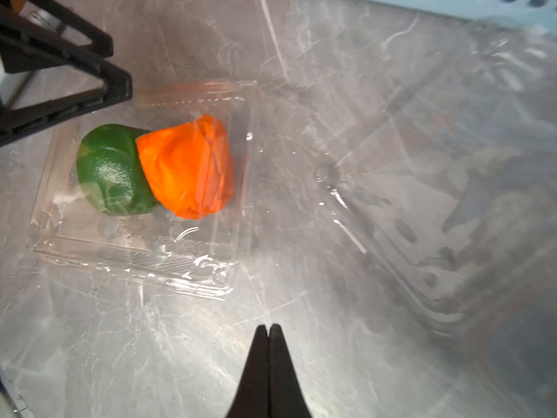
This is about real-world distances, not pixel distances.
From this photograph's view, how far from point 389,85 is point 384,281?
0.471ft

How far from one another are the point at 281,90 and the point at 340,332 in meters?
0.19

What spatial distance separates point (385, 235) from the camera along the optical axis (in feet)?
0.57

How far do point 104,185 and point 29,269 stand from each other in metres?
0.19

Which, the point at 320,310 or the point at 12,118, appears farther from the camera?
the point at 320,310

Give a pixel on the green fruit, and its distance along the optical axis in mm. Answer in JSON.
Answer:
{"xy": [111, 170], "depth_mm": 173}

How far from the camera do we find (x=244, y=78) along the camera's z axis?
0.748 ft

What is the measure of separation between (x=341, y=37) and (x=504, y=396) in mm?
265

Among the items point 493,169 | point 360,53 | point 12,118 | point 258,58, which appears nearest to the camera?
point 12,118

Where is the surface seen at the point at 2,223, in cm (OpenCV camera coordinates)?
(-35.0, 1.7, 28.1)

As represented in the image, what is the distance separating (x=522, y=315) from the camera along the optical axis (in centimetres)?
14.8

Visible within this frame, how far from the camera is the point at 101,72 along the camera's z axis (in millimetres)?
134

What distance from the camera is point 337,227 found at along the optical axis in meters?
0.18

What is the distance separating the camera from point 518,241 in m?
0.15

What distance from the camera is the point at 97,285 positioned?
228 mm

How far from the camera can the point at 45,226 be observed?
26.1 cm

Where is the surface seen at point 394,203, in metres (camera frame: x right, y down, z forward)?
(0.085, -0.004, 0.175)

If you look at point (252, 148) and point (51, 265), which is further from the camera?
point (51, 265)
